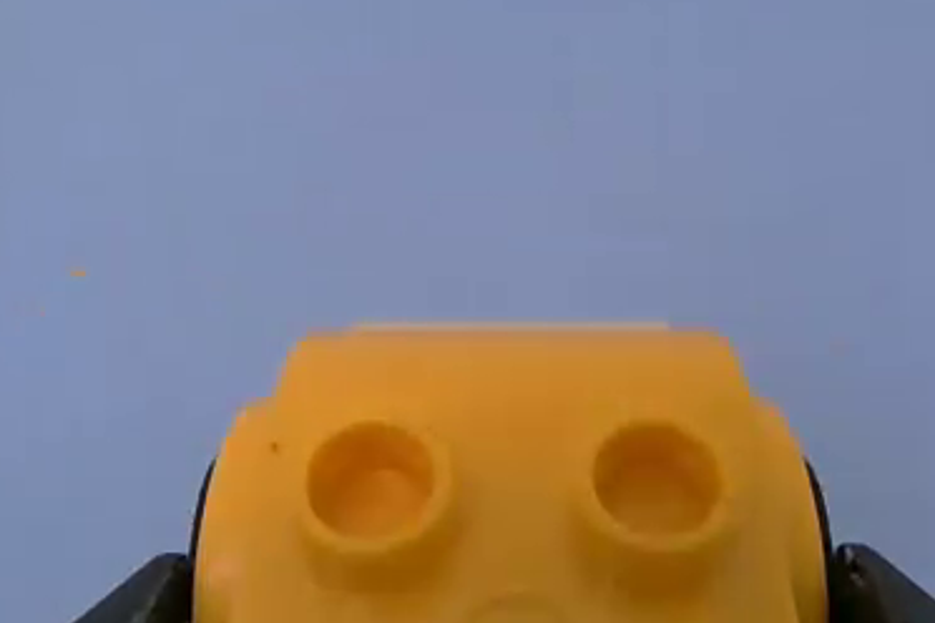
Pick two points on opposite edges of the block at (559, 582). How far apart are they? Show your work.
True size ≈ 5.3 cm
Edge pixels: (197, 582), (823, 582)
Size in the image = 823 − 197 = 626 px
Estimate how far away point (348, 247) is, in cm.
17.8
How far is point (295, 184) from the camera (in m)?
0.18
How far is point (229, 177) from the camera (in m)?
0.18
